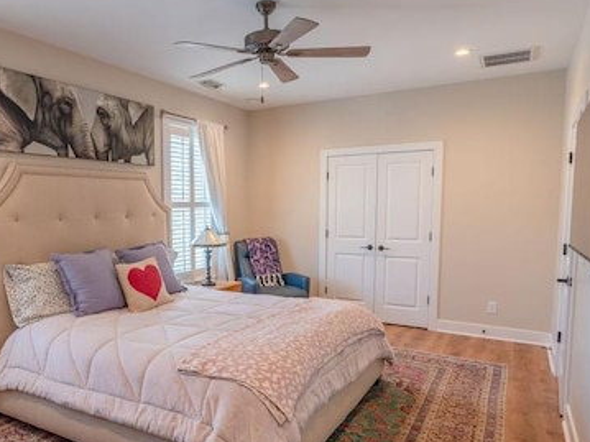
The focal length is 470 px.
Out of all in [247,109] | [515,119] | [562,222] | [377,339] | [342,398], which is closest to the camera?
[342,398]

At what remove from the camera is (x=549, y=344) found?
15.5ft

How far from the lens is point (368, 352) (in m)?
3.19

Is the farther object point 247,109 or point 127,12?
point 247,109

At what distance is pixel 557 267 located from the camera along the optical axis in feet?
15.2

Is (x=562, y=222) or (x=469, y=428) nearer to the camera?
(x=469, y=428)

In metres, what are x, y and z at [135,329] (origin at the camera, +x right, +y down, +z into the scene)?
(-0.92, 0.63, 2.57)

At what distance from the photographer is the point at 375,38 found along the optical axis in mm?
3677

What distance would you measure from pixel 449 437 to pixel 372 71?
3.11m

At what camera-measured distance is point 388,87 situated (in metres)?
5.21

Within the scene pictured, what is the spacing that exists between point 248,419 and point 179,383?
1.22 feet

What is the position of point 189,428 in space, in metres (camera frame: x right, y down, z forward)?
(-0.47, 0.92, 1.99)

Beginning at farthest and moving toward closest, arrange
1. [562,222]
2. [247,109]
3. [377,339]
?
[247,109] → [562,222] → [377,339]

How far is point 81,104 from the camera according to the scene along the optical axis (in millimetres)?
3585

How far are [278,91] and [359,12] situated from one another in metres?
2.02

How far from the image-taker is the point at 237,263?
5499mm

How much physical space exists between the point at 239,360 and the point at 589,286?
1787 mm

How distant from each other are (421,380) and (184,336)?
2.11 meters

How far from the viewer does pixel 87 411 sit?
2258 millimetres

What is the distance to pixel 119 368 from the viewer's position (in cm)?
222

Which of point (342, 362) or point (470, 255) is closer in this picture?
point (342, 362)

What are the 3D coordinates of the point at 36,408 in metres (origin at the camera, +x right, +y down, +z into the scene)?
(-1.52, 1.10, 2.51)

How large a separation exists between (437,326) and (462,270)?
25.6 inches
